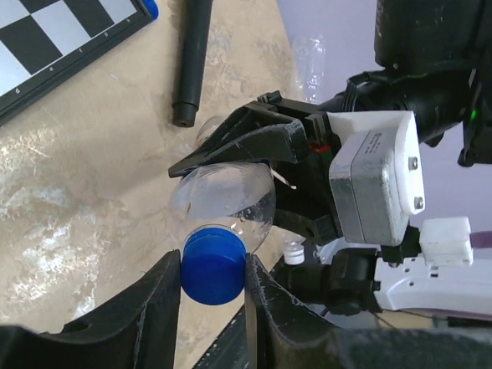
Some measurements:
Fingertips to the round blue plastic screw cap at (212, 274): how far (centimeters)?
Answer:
1.4cm.
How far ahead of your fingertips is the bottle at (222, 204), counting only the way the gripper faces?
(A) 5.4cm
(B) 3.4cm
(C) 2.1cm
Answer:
(B)
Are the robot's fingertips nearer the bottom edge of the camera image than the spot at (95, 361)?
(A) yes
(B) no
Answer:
(B)
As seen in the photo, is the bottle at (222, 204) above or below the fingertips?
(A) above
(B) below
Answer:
(A)
